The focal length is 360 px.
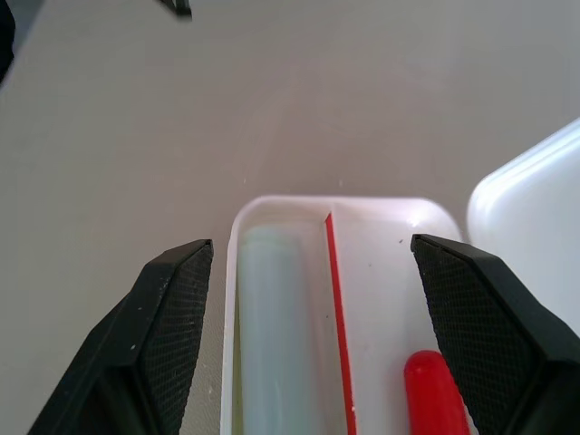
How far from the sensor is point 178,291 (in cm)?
7.3

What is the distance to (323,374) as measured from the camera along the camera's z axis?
133mm

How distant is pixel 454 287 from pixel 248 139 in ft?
0.404

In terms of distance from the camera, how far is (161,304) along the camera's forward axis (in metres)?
0.065

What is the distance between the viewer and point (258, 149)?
173mm

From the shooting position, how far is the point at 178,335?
0.071 metres

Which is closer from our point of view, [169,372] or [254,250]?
[169,372]

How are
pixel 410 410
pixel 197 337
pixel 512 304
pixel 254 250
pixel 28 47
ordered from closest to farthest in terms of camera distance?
pixel 512 304, pixel 197 337, pixel 410 410, pixel 254 250, pixel 28 47

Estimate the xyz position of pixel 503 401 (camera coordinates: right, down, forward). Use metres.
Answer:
(0.039, 0.033, 0.064)

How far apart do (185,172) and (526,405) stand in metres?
0.145

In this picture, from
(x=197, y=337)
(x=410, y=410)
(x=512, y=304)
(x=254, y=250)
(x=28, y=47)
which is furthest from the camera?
(x=28, y=47)

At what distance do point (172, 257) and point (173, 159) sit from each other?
9.7 centimetres

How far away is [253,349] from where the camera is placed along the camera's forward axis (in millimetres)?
134

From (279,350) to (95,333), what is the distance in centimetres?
8.7

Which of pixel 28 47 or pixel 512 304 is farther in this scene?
pixel 28 47

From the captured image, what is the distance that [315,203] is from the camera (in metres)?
0.154

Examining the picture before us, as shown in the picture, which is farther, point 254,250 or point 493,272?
point 254,250

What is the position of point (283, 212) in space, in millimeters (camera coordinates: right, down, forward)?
(-1, -2, 157)

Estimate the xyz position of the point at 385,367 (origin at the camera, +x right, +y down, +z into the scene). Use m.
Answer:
(0.036, 0.054, 0.129)

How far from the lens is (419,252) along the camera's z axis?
0.100 metres

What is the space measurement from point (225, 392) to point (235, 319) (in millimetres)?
26

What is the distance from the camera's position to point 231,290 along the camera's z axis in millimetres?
142

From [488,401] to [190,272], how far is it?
66 mm
